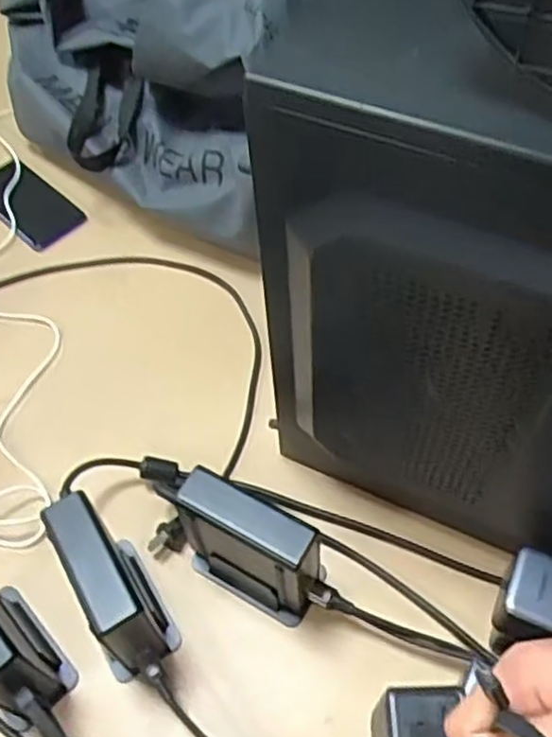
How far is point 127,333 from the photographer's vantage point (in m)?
0.779

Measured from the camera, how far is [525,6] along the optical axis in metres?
0.289

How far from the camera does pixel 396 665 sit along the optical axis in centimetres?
57.2

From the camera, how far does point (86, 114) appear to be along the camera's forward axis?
87.5 cm

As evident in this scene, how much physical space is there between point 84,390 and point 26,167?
0.358 m

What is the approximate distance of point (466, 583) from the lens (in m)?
0.605

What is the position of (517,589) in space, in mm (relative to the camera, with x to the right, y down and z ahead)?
(167, 152, 502)

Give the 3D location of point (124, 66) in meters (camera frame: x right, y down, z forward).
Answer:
(-0.184, -0.366, 0.863)

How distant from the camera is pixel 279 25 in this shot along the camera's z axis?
0.668 meters

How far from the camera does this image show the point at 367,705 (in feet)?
1.832

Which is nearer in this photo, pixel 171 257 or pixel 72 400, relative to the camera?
pixel 72 400

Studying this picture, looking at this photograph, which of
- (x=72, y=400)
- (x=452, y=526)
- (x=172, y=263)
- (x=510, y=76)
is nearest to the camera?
(x=510, y=76)

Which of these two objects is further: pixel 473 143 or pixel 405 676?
pixel 405 676

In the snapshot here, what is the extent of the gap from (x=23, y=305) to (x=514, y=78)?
61.9 centimetres

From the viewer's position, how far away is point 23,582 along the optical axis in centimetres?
62.5

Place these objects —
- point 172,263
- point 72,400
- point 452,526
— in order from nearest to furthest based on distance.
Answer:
point 452,526 < point 72,400 < point 172,263

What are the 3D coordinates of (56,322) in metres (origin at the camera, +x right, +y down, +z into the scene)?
(-0.237, -0.050, 0.776)

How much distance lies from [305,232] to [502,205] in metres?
0.111

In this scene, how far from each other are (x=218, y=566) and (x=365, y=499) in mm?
143

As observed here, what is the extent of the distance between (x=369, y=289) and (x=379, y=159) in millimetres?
98

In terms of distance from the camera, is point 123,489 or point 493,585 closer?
point 493,585

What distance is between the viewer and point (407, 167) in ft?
1.099

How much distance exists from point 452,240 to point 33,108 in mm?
695
